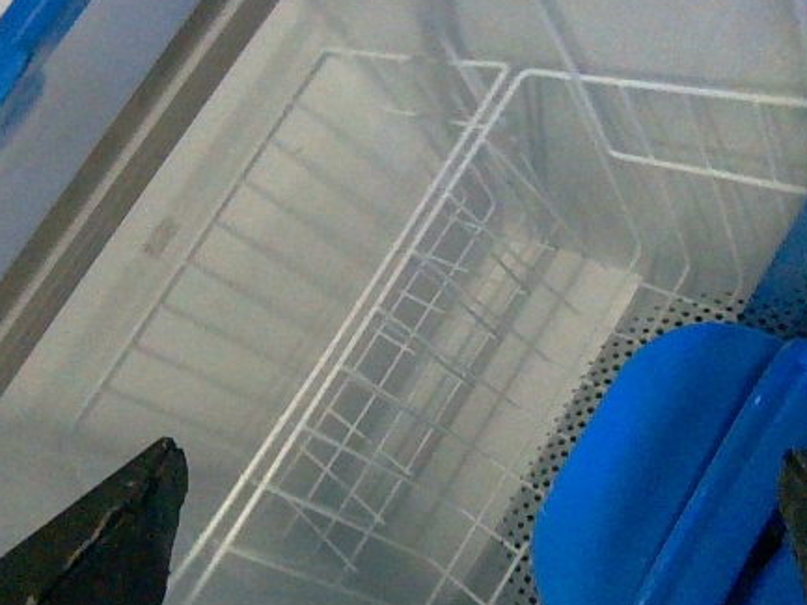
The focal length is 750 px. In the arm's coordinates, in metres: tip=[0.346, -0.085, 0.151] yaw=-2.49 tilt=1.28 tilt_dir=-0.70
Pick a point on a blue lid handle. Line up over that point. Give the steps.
Blue lid handle: at (696, 507)
Spot straight below the gripper: (637, 590)
Gap right in the image ≈ 0.014 m
Gap up in the image ≈ 0.013 m
Image right, in the arm's axes = (cos(yaw), sin(yaw)) = (cos(-2.49), sin(-2.49)) = (-0.795, -0.606)
Image up, in the arm's axes = (-sin(yaw), cos(yaw)) = (0.606, -0.795)
Move = gap right * image right + gap up * image up = 0.014 * (-0.795, -0.606) + 0.013 * (0.606, -0.795) = (-0.003, -0.019) m
Target = tip + move = (0.346, -0.085) + (-0.003, -0.019) = (0.343, -0.104) m
Distance to move = sqrt((-0.003)^2 + (-0.019)^2) = 0.019 m
Already lined up (within 0.02 m)? 0.019 < 0.02, so yes
